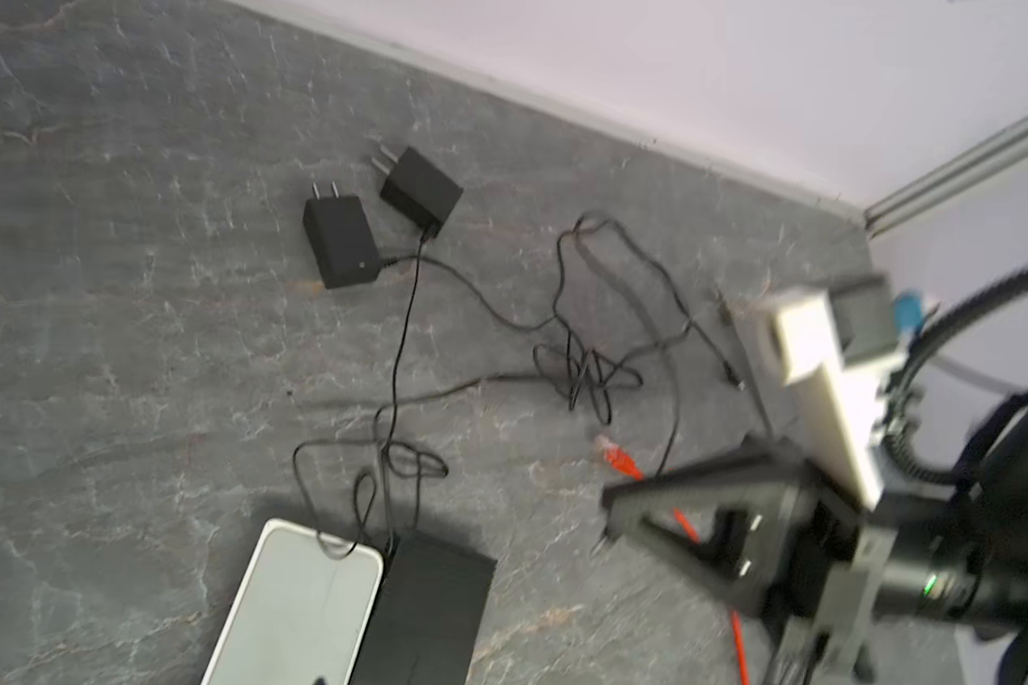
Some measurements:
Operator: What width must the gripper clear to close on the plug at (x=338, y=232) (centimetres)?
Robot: 3.8 cm.
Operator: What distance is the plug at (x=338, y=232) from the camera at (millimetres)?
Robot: 353 mm.
